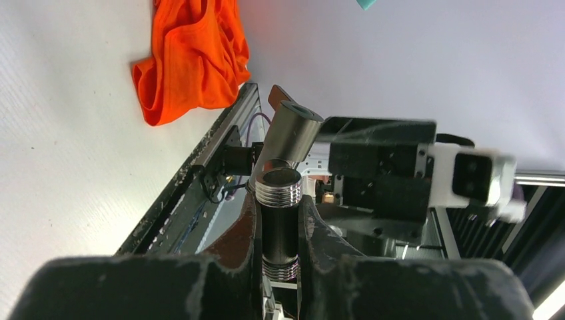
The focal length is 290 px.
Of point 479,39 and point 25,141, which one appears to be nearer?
point 25,141

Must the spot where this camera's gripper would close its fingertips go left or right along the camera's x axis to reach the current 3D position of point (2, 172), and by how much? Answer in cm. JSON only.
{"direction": "left", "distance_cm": 22.5}

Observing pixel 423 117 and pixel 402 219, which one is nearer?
pixel 402 219

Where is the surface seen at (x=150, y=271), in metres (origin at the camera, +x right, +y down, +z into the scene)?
(-0.016, 0.013, 0.033)

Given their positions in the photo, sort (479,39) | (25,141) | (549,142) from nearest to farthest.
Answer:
(25,141) < (479,39) < (549,142)

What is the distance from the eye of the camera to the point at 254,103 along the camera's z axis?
828mm

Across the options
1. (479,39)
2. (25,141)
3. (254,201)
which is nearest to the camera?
(254,201)

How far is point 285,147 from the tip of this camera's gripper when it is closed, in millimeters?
35

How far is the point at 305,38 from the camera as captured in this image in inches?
28.79

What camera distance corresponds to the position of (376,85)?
0.775m

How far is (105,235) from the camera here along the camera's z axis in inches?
13.03

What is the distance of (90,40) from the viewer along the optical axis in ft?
0.988

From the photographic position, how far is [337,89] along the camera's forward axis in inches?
31.63

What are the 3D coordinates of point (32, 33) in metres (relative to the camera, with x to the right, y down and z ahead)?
(-0.219, -0.110, 0.245)

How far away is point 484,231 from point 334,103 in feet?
12.148

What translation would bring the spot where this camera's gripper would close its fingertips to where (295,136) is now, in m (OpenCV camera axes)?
(0.007, -0.033, 0.019)

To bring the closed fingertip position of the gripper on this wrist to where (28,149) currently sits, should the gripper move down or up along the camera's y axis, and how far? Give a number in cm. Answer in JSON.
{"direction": "up", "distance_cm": 2.9}

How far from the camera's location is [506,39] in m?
0.649

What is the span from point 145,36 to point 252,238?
39.2 centimetres

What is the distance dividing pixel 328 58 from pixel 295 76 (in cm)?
10.2

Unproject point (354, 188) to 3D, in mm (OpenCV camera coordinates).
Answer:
(70, 28, 299)

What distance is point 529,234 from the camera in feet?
9.034

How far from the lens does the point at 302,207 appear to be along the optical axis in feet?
0.375

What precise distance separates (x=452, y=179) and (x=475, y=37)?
1.879 feet

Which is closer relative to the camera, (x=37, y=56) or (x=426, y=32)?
(x=37, y=56)

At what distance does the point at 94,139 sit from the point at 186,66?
18.5cm

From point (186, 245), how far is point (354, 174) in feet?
1.127
